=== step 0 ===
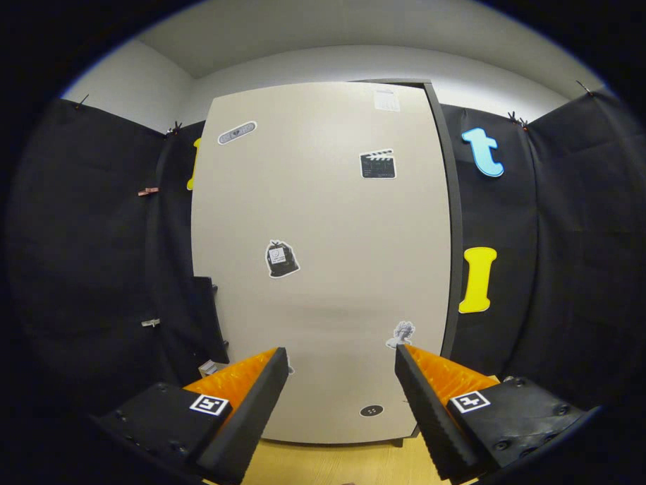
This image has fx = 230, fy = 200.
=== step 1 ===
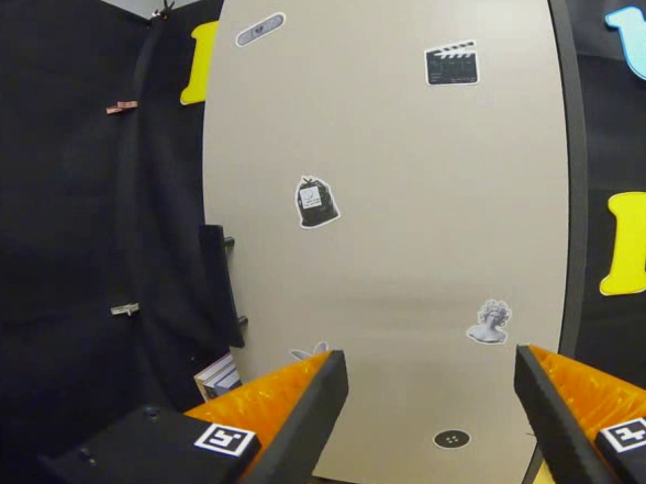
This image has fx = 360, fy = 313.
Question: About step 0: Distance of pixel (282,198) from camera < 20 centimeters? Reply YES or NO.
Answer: NO

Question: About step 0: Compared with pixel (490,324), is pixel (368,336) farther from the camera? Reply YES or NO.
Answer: NO

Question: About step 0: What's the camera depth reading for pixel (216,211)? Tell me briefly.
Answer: Roughly 31.7 centimeters.

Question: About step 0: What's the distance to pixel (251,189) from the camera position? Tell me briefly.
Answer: About 31.0 centimeters.

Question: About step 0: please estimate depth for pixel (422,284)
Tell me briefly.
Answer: 28.5 centimeters, roughly.

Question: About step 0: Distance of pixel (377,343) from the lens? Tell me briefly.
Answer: 29.4 centimeters from the camera.

